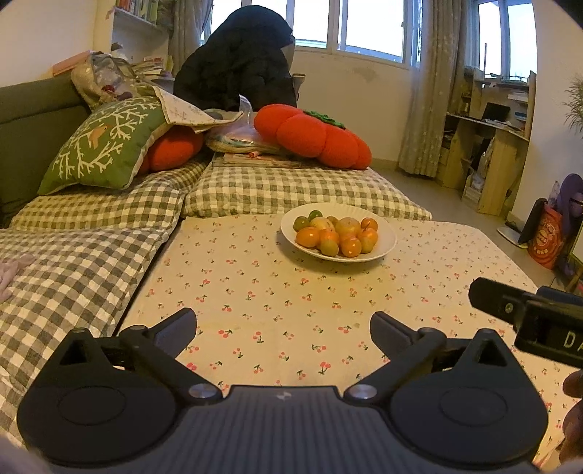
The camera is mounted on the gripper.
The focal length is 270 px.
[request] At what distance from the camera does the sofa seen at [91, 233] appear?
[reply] about 38.7 centimeters
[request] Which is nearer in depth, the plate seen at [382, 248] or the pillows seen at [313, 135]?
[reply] the plate
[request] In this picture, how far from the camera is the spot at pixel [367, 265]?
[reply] about 45.2 centimeters
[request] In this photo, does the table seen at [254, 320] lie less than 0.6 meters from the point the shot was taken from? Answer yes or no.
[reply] yes
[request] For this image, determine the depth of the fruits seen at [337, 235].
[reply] about 44.2 centimeters
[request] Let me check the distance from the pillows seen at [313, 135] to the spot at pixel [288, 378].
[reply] about 57.8 centimeters
